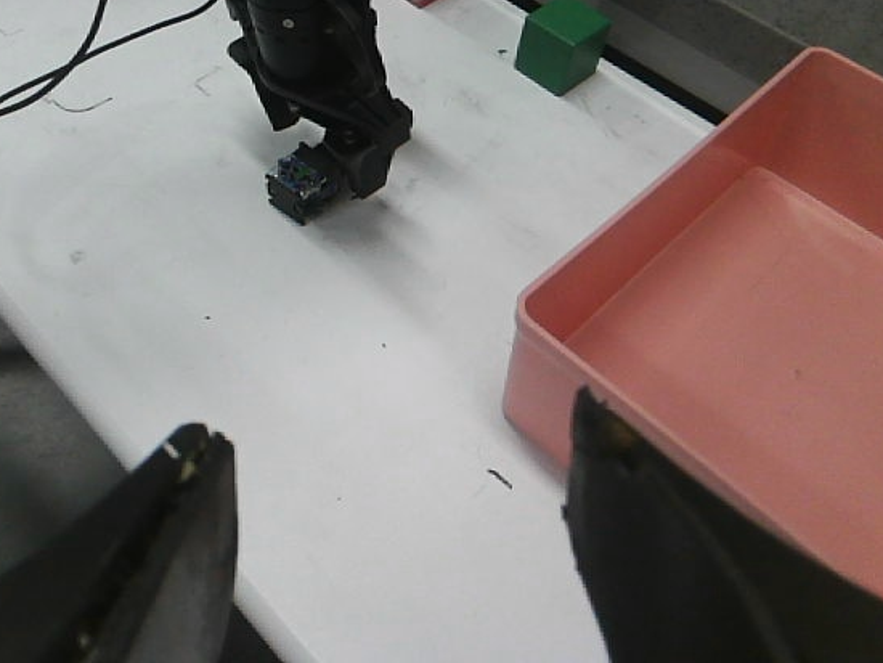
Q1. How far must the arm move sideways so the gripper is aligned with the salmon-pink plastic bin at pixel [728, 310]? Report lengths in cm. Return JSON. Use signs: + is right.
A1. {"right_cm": 21.2}

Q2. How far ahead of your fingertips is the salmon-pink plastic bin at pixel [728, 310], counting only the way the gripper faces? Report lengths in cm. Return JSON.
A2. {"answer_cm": 36.1}

